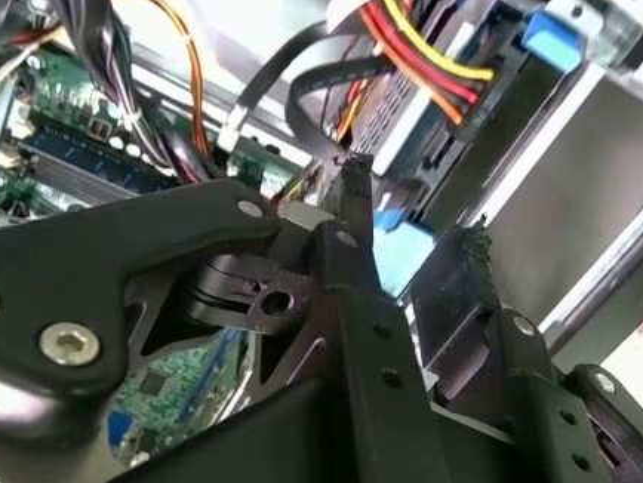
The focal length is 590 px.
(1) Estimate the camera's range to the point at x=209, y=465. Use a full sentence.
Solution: The camera is separated from the point at x=209, y=465 by 2.6 inches.
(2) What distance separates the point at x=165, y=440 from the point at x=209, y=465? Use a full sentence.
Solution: The straight-line distance between the point at x=165, y=440 and the point at x=209, y=465 is 15.7 inches.
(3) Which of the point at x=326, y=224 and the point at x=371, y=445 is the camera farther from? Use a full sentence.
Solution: Checking the point at x=326, y=224 against the point at x=371, y=445, the farther from the camera turns out to be the point at x=326, y=224.
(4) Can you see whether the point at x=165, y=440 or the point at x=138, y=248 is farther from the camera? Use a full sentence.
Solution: Looking at the point at x=165, y=440 and the point at x=138, y=248, the one further back is the point at x=165, y=440.
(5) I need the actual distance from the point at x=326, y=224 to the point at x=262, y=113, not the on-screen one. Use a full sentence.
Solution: Between the point at x=326, y=224 and the point at x=262, y=113, the distance is 8.8 inches.
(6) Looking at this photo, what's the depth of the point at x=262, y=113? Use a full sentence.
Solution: The range from the camera to the point at x=262, y=113 is 13.1 inches.
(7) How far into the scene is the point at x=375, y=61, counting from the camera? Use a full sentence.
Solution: The point at x=375, y=61 has a depth from the camera of 8.2 inches.
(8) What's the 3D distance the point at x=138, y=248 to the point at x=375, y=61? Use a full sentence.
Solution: The 3D distance between the point at x=138, y=248 and the point at x=375, y=61 comes to 5.7 inches.
